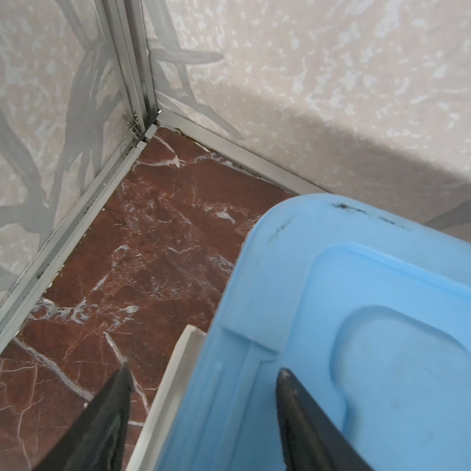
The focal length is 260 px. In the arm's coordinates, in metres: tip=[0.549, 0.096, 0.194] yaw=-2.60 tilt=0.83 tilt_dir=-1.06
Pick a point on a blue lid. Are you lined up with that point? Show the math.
Blue lid: pixel (427, 336)
Going straight down, the gripper lands at: (200, 387)
Offset right in the image: about 0.094 m
Offset up in the image: about 0.016 m
Image right, in the arm's axes = (cos(yaw), sin(yaw)) = (cos(-2.60), sin(-2.60)) = (-0.857, -0.516)
Image up, in the arm's axes = (-sin(yaw), cos(yaw)) = (0.516, -0.857)
Move = offset right * image right + offset up * image up = 0.094 * (-0.857, -0.516) + 0.016 * (0.516, -0.857) = (-0.072, -0.062) m
Goal = tip + move = (0.549, 0.096) + (-0.072, -0.062) = (0.477, 0.034) m
Distance to move = sqrt((-0.072)^2 + (-0.062)^2) = 0.095 m
Lined up (within 0.02 m)? 0.095 >= 0.02, so no
